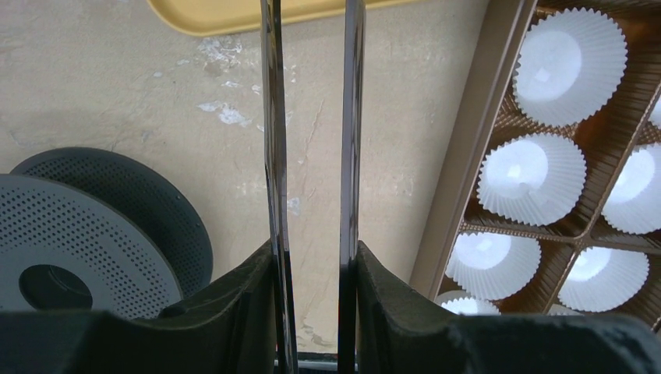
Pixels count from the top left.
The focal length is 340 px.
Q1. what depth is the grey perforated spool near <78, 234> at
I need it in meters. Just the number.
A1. 0.234

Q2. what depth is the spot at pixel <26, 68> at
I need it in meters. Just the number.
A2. 0.256

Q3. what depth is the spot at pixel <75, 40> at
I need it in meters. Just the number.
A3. 0.247

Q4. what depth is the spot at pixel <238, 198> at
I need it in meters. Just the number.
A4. 0.296

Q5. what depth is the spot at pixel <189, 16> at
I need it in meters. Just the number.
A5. 0.221

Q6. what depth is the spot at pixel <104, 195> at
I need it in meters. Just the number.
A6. 0.294

